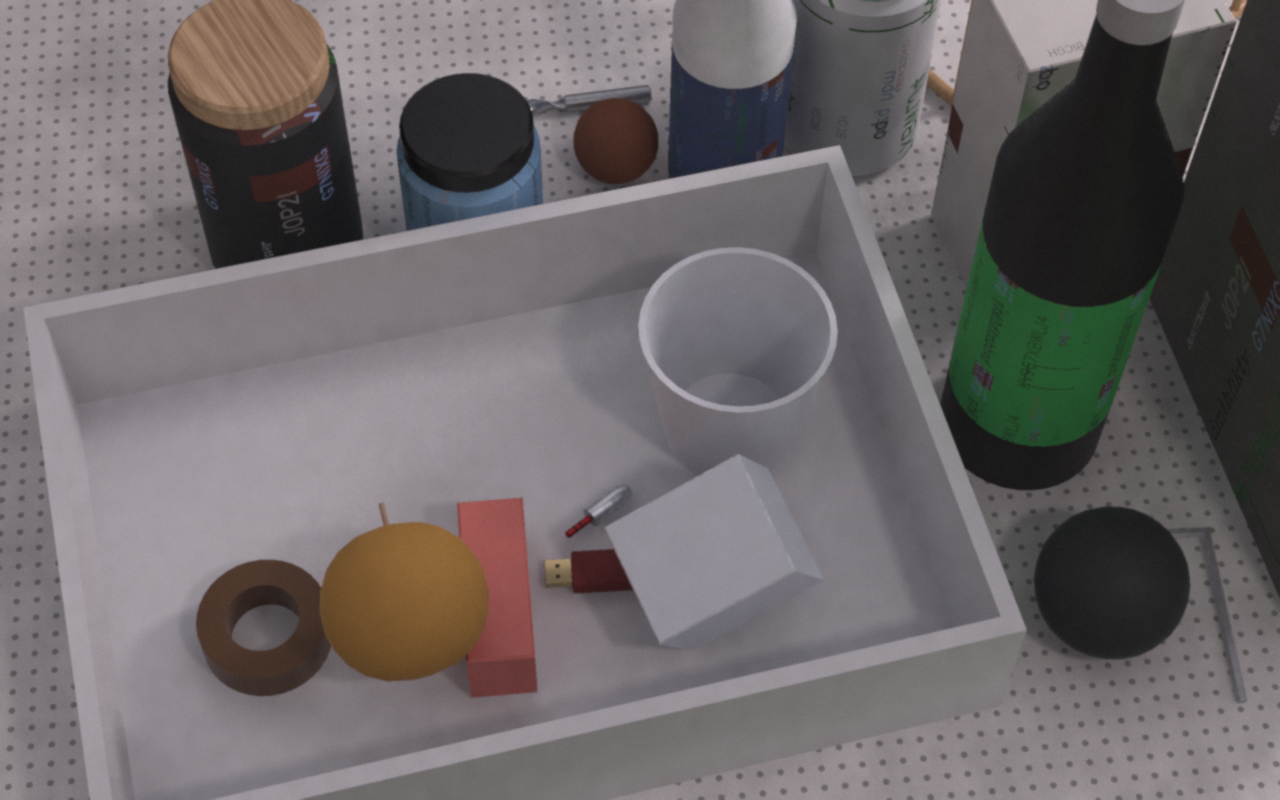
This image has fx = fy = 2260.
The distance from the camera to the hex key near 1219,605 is 1.009 metres.
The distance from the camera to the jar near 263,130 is 0.988 metres.
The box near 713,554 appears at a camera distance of 0.945 metres.
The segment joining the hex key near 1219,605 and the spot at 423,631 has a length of 0.361 metres.
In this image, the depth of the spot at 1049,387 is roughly 0.970 metres.
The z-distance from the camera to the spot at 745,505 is 0.944 metres.
